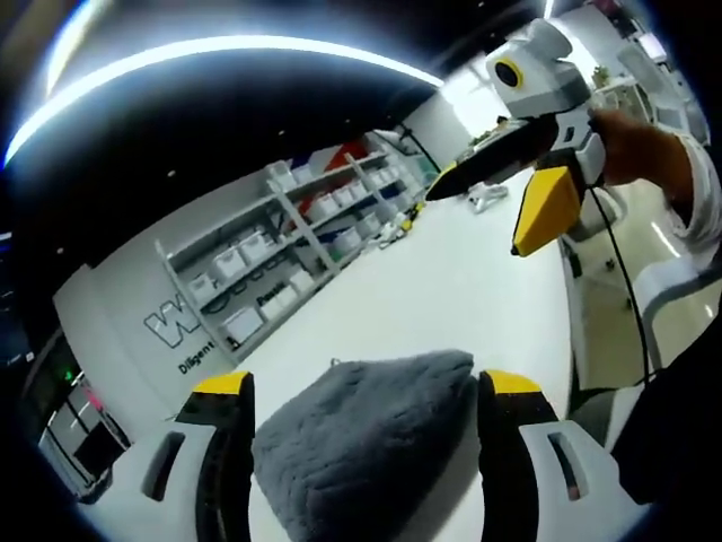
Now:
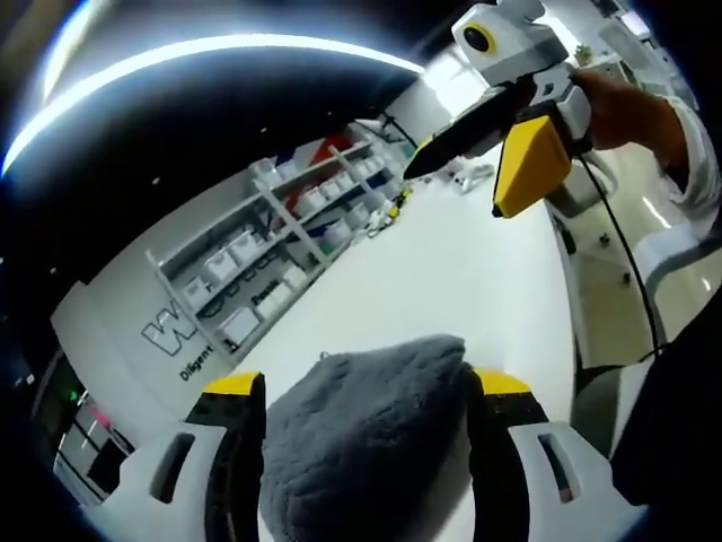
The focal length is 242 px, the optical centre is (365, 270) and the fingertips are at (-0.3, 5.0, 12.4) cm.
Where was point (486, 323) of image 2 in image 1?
[492, 342]
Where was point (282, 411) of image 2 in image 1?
[296, 411]
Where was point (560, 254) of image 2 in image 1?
[565, 281]
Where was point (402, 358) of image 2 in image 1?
[415, 369]
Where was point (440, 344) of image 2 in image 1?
[451, 358]
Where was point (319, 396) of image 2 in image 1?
[334, 399]
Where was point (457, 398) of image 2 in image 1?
[463, 408]
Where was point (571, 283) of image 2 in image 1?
[574, 309]
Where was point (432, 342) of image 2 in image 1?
[443, 356]
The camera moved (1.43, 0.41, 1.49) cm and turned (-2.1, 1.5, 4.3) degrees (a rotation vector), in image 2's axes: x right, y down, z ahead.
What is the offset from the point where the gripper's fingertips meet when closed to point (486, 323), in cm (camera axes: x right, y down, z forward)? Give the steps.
In image 1: (492, 342)
Lens distortion: too large to triangulate
Estimated depth: about 20.3 cm
Right of the camera: about 11.4 cm
Down from the camera: about 5.0 cm
Offset = (right, down, depth) - fingertips = (11.4, 5.0, 20.3) - (-0.3, 5.0, 12.4) = (11.7, 0.0, 7.9) cm
If I closed now, would that point be between the fingertips? no
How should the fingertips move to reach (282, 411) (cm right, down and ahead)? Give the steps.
In image 1: (296, 411)
Lens distortion: too large to triangulate
Estimated depth: about 19.0 cm
Right of the camera: about -7.8 cm
Down from the camera: about 13.3 cm
Offset = (right, down, depth) - fingertips = (-7.8, 13.3, 19.0) - (-0.3, 5.0, 12.4) = (-7.5, 8.3, 6.6) cm
If I closed now, would that point be between the fingertips? no
